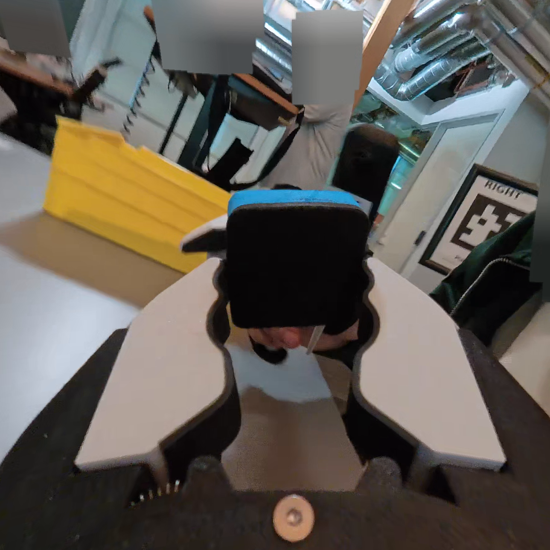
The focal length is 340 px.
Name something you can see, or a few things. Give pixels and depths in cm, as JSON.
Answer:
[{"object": "yellow bin", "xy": [129, 193], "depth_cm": 41.2}]

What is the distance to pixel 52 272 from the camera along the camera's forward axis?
308 millimetres

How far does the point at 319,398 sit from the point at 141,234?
11.19 inches

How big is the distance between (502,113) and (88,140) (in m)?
3.577

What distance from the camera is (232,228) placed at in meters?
0.114

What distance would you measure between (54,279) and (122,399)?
27.2cm

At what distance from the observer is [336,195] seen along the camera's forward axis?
0.121 m

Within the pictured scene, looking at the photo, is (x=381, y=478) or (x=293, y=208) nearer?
(x=381, y=478)

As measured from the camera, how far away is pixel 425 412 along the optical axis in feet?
0.217

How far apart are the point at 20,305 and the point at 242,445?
180mm

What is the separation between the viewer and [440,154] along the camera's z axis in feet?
12.113

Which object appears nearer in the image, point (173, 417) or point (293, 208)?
point (173, 417)

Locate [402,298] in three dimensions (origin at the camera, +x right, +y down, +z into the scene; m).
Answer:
(0.038, 0.007, 0.099)

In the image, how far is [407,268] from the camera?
3.240 m

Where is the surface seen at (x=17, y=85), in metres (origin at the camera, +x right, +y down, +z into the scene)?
(-2.296, -1.693, 3.333)

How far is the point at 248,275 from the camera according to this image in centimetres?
12.3

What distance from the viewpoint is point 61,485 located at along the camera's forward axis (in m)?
0.060
